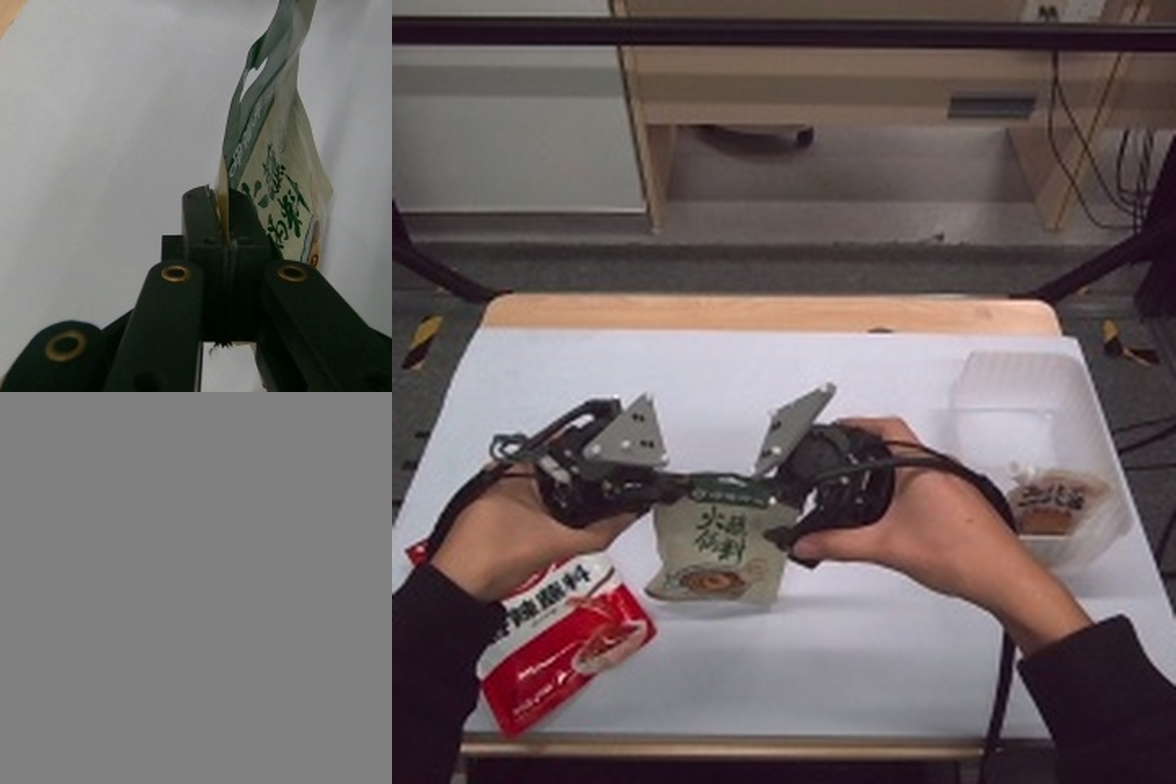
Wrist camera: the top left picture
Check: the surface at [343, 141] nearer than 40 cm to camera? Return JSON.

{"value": true}

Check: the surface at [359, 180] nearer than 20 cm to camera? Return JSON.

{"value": false}

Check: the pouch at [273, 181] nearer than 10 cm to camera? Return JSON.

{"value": false}

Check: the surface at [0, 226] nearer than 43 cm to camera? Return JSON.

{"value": true}

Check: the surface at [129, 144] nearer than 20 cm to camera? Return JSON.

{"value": false}

